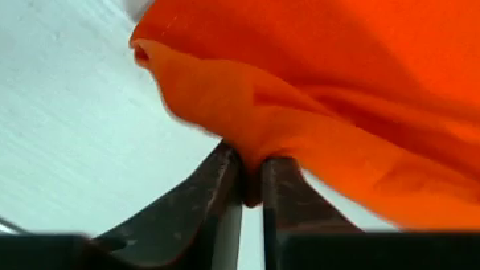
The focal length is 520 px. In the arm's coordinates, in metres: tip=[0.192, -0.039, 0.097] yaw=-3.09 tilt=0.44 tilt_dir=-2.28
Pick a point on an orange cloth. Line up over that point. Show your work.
Orange cloth: at (450, 12)
Going straight down, the gripper lands at: (216, 66)
Gap right in the image ~ 0.119 m
Gap up in the image ~ -0.007 m (measured parallel to the ground, though from here the point appears above the landing spot)
Image right, in the arm's axes = (cos(yaw), sin(yaw)) = (cos(-3.09), sin(-3.09)) = (-0.999, -0.052)
Image up, in the arm's axes = (-sin(yaw), cos(yaw)) = (0.052, -0.999)
Move = gap right * image right + gap up * image up = 0.119 * (-0.999, -0.052) + (-0.007) * (0.052, -0.999) = (-0.119, 0.001) m
Goal = tip + move = (0.192, -0.039) + (-0.119, 0.001) = (0.073, -0.038) m
Distance to move = sqrt((-0.119)**2 + 0.001**2) = 0.119 m
Lined up before moving (within 0.02 m)? 0.119 >= 0.02, so no
